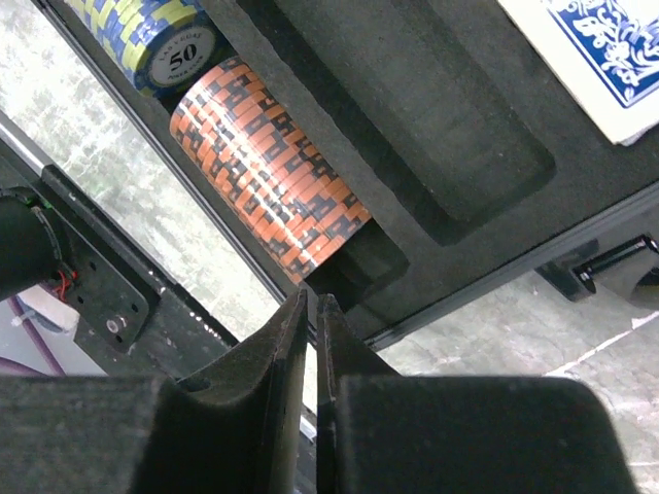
Tell me how far into the scene the blue-backed card deck at (646, 51) sits, measured from the camera. Use centimeters.
9.3 cm

Can you tell how far the surface at (619, 86) is from the camera? Use centimeters.
9.7 cm

am i right that the surface at (95, 90) is further from camera than the surface at (449, 262)
(Y/N)
Y

From where the camera sits, does the surface at (458, 270) lie nearer than the surface at (119, 202)? (Y/N)
Y

Which of these is closer to the viewer: the surface at (435, 272) or the surface at (285, 393)?
The surface at (285, 393)

